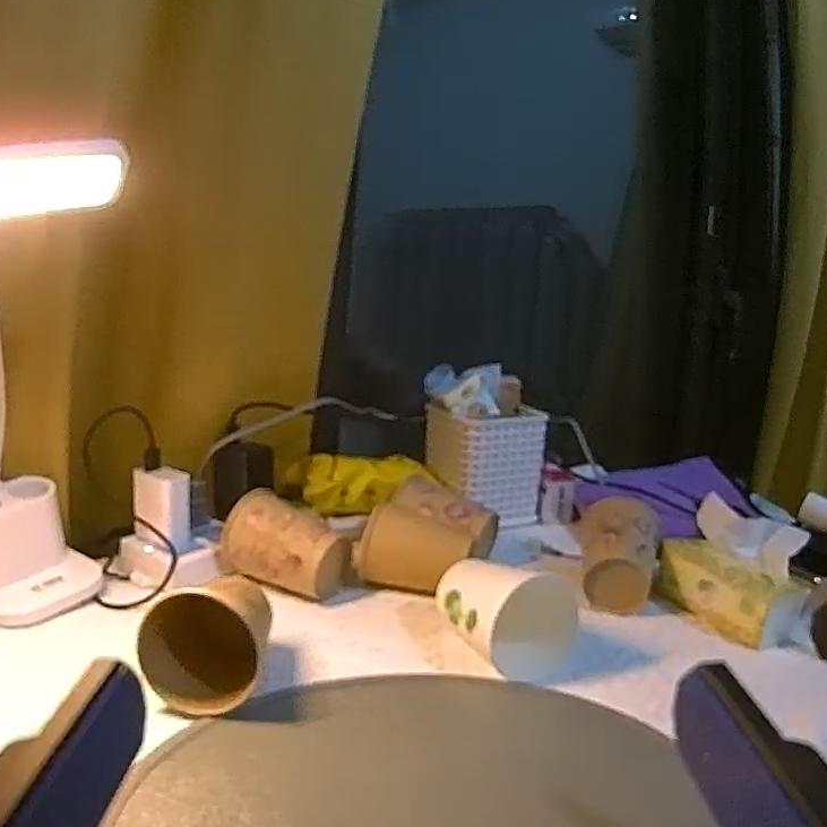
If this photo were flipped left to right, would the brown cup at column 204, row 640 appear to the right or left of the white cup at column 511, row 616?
right
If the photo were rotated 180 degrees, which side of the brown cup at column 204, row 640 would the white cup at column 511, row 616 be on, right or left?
left
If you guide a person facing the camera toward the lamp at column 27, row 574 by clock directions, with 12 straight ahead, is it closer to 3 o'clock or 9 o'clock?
3 o'clock
